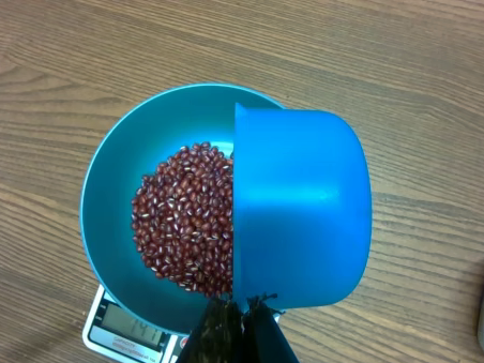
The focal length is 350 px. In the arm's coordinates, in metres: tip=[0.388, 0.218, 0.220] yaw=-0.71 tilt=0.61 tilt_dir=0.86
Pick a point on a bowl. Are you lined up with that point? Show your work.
Bowl: pixel (183, 117)
Where the gripper would land if lowered straight down: (247, 273)
Error right in the image ≈ -0.050 m
Error up in the image ≈ 0.121 m
Image right, in the arm's axes = (cos(yaw), sin(yaw)) = (cos(-0.71), sin(-0.71)) = (0.758, -0.652)
Image up, in the arm's axes = (-sin(yaw), cos(yaw)) = (0.652, 0.758)
Move = error right × image right + error up × image up = -0.050 × (0.758, -0.652) + 0.121 × (0.652, 0.758) = (0.041, 0.124) m
Goal = tip + move = (0.388, 0.218) + (0.041, 0.124) = (0.429, 0.342) m
Length of the move = √(0.041² + 0.124²) = 0.131 m
Lined up (within 0.02 m)? 0.131 ≥ 0.02, so no
